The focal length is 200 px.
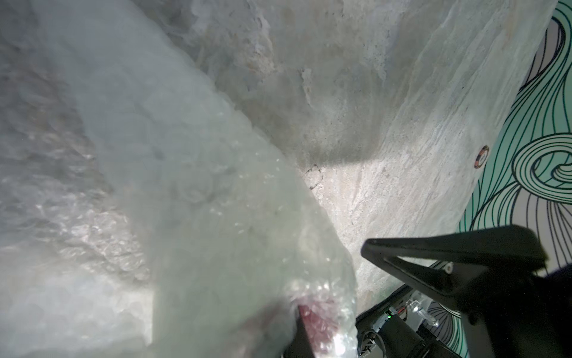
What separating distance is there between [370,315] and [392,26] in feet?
1.283

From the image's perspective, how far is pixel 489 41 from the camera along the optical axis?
249 millimetres

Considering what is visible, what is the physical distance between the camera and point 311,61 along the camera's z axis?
0.449ft

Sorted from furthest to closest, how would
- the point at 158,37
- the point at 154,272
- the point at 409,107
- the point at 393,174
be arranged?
the point at 393,174
the point at 409,107
the point at 154,272
the point at 158,37

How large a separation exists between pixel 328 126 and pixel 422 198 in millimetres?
233

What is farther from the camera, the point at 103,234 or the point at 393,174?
the point at 393,174

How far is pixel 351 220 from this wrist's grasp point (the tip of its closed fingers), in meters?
0.151

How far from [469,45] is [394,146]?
0.469ft

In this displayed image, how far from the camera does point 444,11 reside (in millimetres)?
189

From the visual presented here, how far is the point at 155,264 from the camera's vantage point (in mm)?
121

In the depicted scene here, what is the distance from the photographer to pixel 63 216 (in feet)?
0.319

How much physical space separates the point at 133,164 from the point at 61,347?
11.4 centimetres

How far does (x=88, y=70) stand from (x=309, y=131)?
0.410 feet

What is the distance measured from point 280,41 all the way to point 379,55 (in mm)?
95

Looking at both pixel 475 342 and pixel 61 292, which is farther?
pixel 475 342

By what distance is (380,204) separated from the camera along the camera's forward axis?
24.5 cm

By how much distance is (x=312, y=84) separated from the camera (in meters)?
0.143

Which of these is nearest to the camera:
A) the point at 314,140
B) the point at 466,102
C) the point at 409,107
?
the point at 314,140

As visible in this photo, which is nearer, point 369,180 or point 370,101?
point 370,101

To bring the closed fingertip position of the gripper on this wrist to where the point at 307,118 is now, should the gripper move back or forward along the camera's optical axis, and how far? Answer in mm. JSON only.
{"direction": "forward", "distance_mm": 55}

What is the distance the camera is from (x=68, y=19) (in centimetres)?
7.7

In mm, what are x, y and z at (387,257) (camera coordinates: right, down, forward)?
(73, 50, 139)

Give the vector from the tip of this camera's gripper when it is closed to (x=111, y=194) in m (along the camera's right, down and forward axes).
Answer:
(-0.088, -0.044, 0.007)

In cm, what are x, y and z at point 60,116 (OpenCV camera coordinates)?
(-9.5, -2.5, 8.5)

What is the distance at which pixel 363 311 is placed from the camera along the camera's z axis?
33.4 cm

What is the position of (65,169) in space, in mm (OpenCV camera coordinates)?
(-99, -5, 91)

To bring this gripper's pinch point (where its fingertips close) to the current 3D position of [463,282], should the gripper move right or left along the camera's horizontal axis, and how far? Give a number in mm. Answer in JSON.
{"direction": "right", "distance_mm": 114}
